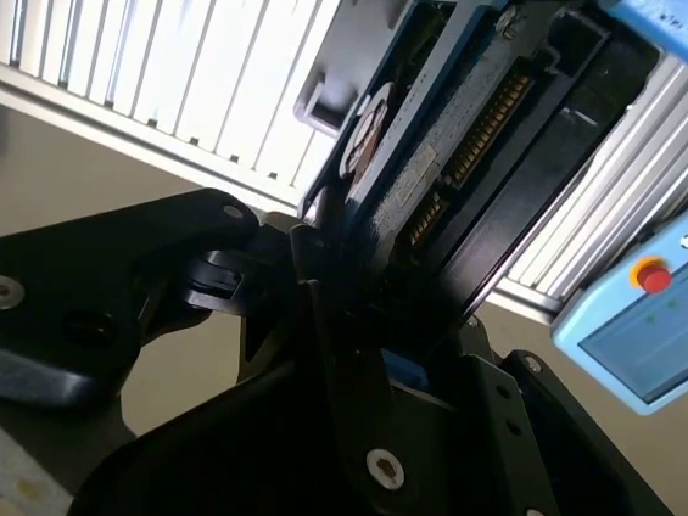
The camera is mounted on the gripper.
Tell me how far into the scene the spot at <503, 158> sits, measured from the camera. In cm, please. Somewhere near 9.9cm.
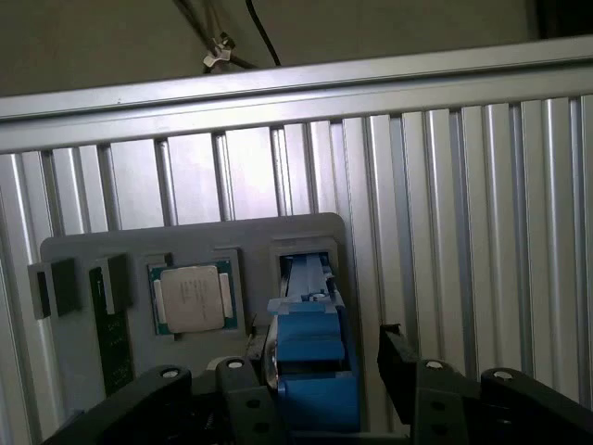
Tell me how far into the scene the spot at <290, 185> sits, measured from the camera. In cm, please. Somewhere near 25.0cm.
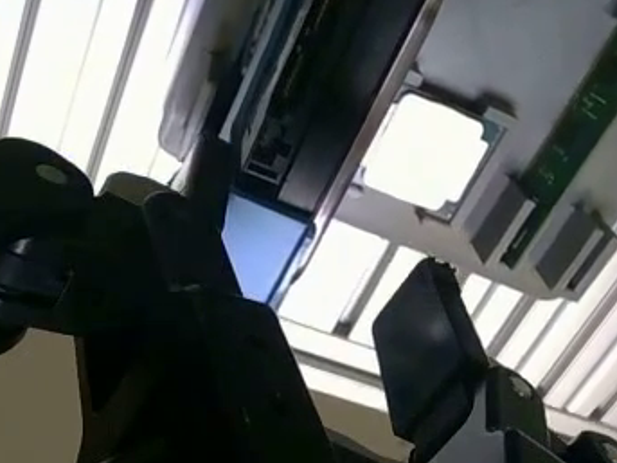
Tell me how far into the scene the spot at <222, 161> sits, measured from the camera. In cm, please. Somewhere near 14.4cm.
